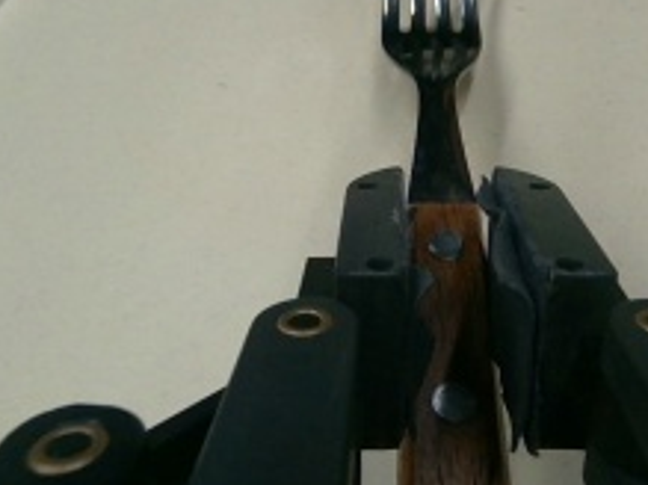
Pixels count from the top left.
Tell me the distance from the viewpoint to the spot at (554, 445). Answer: 80mm
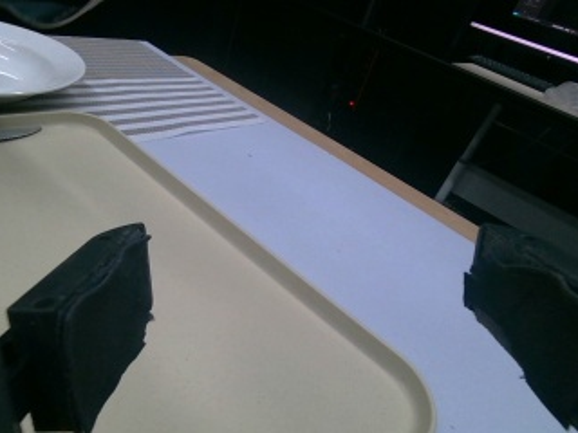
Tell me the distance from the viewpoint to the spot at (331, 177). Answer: 444mm
